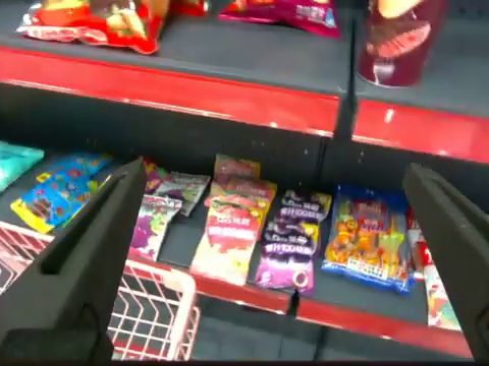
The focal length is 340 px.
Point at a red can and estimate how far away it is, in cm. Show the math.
Location: (405, 20)
Endpoints: (366, 34), (430, 45)
Apparent span = sqrt((430 - 366)**2 + (45 - 34)**2) = 65 px
Actual span ~ 6.5 cm
Depth = focal length * actual span / apparent span = 340 * 6.5 / 65 = 34.0 cm
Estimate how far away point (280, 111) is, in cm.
38.6
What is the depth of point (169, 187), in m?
0.777
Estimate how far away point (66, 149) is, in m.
0.919
